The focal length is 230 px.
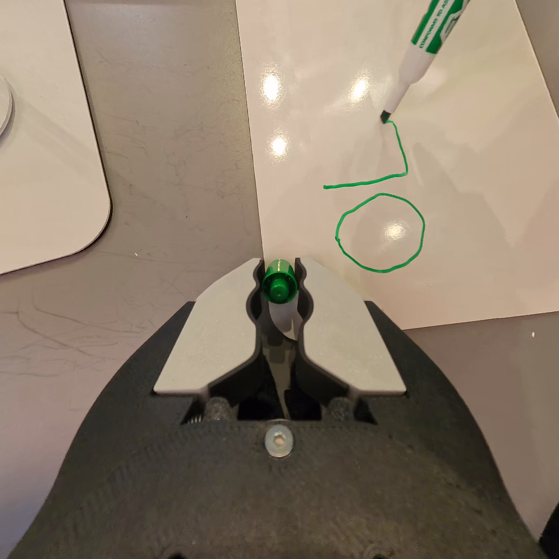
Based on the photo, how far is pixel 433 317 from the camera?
0.14 metres

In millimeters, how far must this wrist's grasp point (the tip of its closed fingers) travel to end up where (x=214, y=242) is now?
44

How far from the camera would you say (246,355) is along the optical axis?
7.2cm

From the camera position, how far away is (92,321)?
0.14 meters

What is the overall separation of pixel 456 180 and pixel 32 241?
27.4cm

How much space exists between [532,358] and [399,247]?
0.10 meters

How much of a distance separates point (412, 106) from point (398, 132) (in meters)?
0.03

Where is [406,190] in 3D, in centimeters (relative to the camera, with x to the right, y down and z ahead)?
(8.6, -6.1, 16.0)

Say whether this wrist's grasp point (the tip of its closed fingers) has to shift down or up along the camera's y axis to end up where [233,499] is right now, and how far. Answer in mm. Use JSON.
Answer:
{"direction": "down", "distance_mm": 49}

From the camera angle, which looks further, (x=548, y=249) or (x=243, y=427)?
(x=548, y=249)

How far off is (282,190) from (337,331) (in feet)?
0.36

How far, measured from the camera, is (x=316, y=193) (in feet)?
0.51

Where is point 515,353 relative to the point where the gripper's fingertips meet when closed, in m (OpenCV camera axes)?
(0.145, 0.056, 0.001)

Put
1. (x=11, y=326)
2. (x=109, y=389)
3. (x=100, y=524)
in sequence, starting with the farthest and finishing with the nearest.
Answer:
1. (x=11, y=326)
2. (x=109, y=389)
3. (x=100, y=524)

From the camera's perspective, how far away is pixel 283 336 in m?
0.14

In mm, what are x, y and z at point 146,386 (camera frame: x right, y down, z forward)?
(-36, 29, 63)

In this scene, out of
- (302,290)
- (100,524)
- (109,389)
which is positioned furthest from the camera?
(302,290)

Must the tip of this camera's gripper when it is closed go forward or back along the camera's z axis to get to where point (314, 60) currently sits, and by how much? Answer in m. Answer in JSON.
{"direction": "forward", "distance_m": 0.031}

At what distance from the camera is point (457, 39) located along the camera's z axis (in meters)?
0.18

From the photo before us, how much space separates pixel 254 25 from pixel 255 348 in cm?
23.8

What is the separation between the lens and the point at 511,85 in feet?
0.58

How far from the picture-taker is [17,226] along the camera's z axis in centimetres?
14.0

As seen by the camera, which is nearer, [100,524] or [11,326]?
[100,524]

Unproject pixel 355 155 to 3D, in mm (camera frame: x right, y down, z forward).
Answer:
(52, -86, 162)

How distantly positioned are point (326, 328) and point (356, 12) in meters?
0.25

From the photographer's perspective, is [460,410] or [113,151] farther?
[113,151]

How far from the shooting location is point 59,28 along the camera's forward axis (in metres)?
0.17
